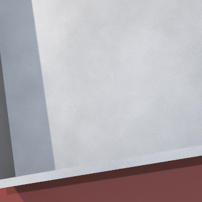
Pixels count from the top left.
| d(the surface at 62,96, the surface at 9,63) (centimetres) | 5.6 |
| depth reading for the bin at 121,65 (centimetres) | 26.2 |
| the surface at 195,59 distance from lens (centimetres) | 24.5 |
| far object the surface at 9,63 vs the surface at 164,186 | surface at 9,63 |
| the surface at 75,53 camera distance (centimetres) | 27.6 |
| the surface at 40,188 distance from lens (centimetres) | 27.6 |
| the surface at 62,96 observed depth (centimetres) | 27.5 |
